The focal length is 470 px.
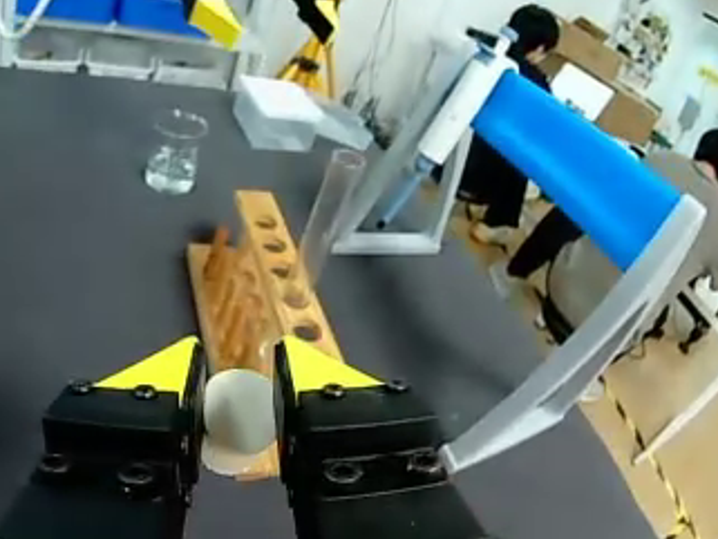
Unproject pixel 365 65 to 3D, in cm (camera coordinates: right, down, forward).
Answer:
(7.6, -122.7, 270.8)

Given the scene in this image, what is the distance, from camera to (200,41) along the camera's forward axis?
5.584 ft

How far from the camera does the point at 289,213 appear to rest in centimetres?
58.2

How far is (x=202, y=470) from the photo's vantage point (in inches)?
11.94

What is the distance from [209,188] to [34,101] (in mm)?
315

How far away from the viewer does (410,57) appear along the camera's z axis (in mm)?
2800

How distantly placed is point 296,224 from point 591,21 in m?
3.971

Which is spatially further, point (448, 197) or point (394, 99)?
point (394, 99)

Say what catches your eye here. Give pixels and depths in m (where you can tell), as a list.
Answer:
- wooden rack (269,296): 0.346 m
- pale round stopper (238,419)

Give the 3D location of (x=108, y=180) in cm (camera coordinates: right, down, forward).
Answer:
(-28.8, -9.8, 48.5)

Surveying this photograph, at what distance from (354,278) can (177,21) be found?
1.606m

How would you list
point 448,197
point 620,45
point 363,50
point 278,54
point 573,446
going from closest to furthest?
point 573,446 → point 448,197 → point 278,54 → point 363,50 → point 620,45

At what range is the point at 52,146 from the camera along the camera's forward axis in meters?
0.485

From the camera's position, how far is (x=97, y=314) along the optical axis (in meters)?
0.356

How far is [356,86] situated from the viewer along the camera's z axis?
9.139ft

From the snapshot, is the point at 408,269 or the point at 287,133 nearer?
the point at 408,269

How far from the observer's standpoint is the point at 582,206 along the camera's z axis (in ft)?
1.120

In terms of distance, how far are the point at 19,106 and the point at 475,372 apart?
689 mm
